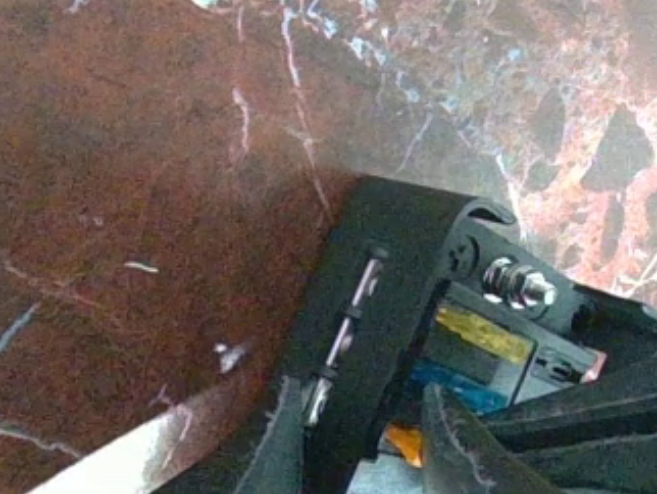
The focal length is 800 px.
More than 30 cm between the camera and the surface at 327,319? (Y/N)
N

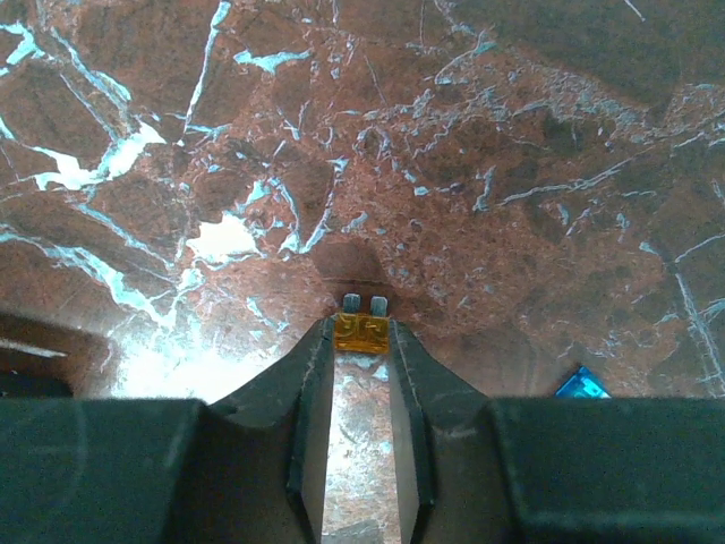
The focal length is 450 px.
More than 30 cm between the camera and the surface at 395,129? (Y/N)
N

